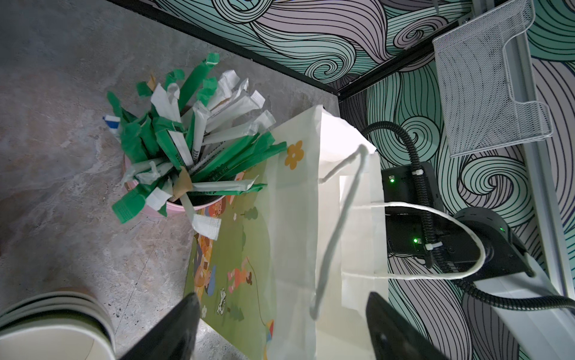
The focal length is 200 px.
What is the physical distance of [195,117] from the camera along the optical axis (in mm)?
181

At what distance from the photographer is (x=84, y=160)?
268mm

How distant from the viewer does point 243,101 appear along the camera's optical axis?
191mm

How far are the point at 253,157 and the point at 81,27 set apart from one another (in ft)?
1.064

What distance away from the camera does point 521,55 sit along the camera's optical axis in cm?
41.2

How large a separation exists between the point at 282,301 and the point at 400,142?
64.1 centimetres

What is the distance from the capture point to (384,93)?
2.179ft

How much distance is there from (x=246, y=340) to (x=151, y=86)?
0.688 feet

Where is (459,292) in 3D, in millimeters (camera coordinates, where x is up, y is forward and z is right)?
(-273, 546, 479)

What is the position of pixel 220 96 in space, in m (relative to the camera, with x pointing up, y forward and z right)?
(0.076, 0.186, -0.058)

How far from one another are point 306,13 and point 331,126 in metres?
0.387

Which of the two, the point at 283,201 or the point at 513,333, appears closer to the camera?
the point at 283,201

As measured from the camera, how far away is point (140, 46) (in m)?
0.330

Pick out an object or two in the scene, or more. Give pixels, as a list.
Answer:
- twine handle [342,218]

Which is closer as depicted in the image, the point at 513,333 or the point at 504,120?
the point at 513,333

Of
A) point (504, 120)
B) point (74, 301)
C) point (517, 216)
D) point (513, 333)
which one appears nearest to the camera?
point (74, 301)

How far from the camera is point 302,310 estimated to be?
148mm

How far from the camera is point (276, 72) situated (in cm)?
52.9
